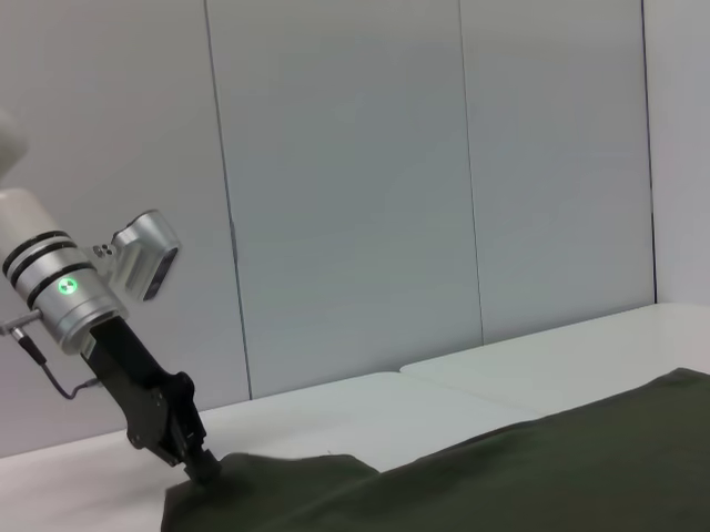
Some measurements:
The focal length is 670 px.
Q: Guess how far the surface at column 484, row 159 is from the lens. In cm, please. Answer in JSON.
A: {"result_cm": 103.5}
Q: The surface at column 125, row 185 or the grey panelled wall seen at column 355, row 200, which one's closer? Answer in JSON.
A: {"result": "surface at column 125, row 185"}
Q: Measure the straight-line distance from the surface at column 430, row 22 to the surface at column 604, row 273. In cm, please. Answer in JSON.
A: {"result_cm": 52.0}
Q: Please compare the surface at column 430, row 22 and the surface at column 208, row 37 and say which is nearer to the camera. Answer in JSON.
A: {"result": "surface at column 208, row 37"}
